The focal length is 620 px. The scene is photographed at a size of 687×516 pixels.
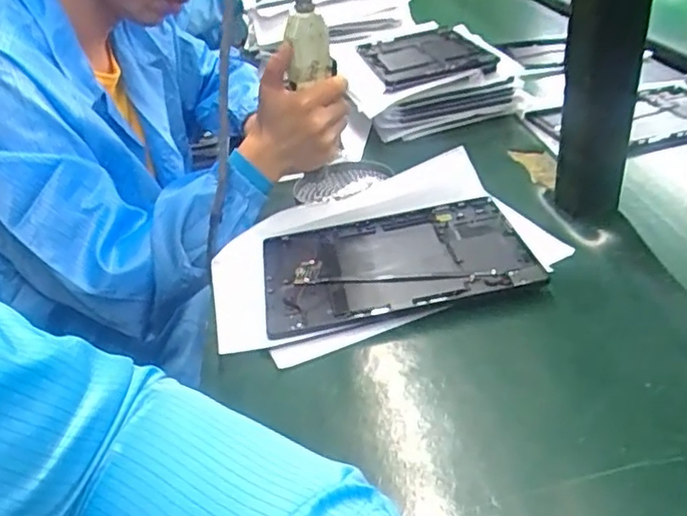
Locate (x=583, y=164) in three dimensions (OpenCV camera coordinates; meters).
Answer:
(0.226, -0.088, 0.581)

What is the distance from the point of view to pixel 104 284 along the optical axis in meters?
0.602

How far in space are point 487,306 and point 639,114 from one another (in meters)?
0.458

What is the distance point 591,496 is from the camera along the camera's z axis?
358 millimetres

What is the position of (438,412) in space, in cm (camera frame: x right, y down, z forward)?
(6.5, 10.6, 42.4)

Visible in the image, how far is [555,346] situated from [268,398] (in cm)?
21.7

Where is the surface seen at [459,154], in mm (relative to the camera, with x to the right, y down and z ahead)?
(121, -108, 648)

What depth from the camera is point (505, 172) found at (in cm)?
72.5

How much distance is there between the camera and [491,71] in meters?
0.805

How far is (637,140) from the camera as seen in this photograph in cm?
77.2

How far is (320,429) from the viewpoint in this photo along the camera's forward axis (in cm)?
42.3

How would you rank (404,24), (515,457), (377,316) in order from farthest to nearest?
(404,24) > (377,316) > (515,457)

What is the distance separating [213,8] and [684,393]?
1.404m

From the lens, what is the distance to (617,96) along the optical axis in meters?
0.515

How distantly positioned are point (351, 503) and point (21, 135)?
1.586 feet

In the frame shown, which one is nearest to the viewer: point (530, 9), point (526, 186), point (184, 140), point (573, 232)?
point (573, 232)

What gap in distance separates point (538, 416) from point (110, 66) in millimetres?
638

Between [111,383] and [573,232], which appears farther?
[573,232]

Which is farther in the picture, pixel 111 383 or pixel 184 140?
pixel 184 140

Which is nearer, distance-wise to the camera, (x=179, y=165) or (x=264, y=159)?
(x=264, y=159)

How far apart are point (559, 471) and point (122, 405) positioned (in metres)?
0.259

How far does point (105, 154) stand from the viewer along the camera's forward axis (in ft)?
2.122

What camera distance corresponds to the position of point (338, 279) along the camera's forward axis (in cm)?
55.3
